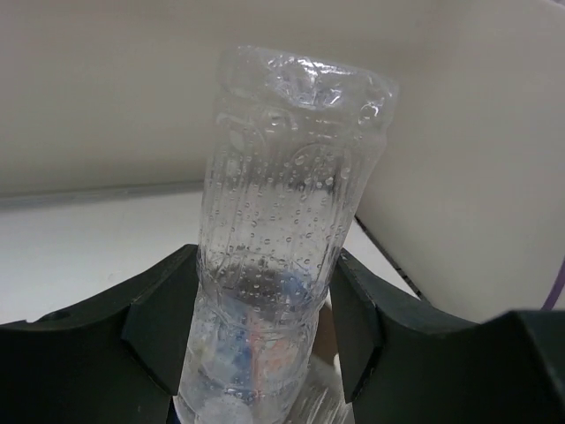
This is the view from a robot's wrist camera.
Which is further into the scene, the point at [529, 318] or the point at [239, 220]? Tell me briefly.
It's the point at [239, 220].
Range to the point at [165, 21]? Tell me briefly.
The camera is 52.5 cm from the point at [165, 21].
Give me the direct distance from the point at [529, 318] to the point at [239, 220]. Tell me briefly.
Estimated: 9.8 cm.
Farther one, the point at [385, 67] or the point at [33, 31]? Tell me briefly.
the point at [385, 67]
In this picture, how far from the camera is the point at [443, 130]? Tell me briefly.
That's 76.2 cm.
